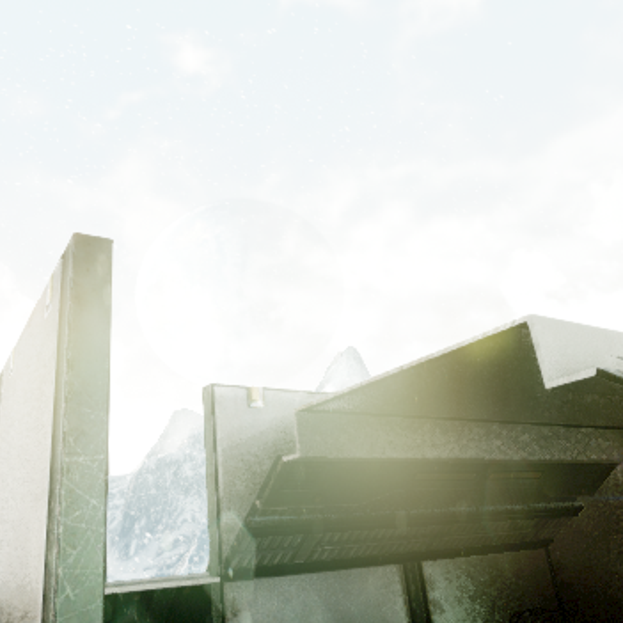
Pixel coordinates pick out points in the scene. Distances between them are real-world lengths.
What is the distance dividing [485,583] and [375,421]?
2456mm

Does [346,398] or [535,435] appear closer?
[346,398]

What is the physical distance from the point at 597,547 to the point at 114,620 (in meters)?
4.15

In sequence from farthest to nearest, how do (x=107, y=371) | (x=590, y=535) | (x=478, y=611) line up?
(x=590, y=535), (x=478, y=611), (x=107, y=371)

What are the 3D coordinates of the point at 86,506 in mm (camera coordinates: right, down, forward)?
(-720, 625, 1724)

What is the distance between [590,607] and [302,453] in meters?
3.70

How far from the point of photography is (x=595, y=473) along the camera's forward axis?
5.17 meters

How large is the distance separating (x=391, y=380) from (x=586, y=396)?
59.4 inches

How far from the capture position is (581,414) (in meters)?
4.22

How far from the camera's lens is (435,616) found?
462 centimetres

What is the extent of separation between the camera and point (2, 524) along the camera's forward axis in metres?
2.58

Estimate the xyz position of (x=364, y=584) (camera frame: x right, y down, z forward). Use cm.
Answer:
(38, 207, 434)

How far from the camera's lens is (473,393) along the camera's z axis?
3.23 metres

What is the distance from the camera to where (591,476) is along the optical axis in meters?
5.18

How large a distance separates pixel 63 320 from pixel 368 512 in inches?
110

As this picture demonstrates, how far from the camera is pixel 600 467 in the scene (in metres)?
5.16

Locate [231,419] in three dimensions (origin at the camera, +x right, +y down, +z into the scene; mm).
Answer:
(-612, 816, 4181)

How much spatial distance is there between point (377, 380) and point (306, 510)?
146 cm

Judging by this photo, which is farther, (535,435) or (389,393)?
(535,435)

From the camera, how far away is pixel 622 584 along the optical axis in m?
5.12

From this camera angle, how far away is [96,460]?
1794 millimetres

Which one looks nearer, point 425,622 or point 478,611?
point 425,622

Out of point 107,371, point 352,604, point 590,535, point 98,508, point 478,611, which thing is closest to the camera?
point 98,508
